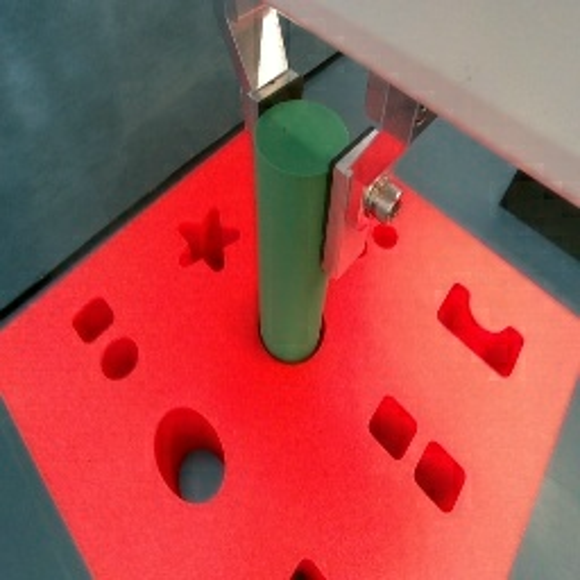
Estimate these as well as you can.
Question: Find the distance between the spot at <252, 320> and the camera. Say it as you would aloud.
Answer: One hundred eighty-eight millimetres.

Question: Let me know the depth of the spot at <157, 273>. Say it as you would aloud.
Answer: One hundred ninety-nine millimetres.

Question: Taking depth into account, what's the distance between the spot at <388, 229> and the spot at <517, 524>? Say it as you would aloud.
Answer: One hundred thirty millimetres.

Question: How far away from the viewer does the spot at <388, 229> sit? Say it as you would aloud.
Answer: Two hundred twenty millimetres.

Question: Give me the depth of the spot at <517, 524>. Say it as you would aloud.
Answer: One hundred forty-eight millimetres.

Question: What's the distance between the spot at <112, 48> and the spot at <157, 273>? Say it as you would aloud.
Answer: One hundred sixty millimetres.

